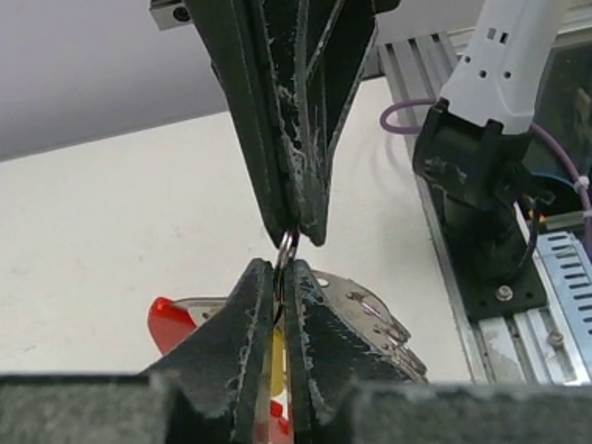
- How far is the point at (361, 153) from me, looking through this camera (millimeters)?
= 682
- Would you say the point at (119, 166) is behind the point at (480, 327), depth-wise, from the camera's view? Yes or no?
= Yes
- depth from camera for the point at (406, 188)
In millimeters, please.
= 639
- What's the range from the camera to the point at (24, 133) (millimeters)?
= 838
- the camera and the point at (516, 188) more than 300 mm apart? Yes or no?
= Yes
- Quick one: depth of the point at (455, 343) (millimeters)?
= 527
